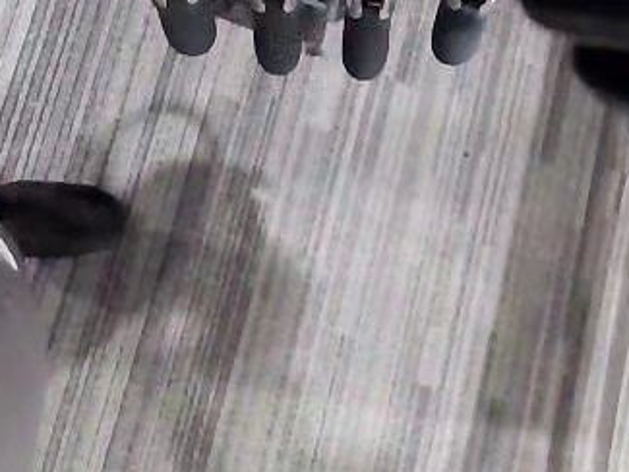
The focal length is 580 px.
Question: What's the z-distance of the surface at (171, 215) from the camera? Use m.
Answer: 0.59 m

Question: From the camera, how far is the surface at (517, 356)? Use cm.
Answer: 73 cm

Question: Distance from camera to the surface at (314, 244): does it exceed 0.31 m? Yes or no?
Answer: Yes

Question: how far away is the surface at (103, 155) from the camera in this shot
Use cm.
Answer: 57 cm

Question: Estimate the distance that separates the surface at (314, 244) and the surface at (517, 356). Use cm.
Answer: 30 cm

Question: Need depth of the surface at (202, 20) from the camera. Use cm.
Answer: 15 cm

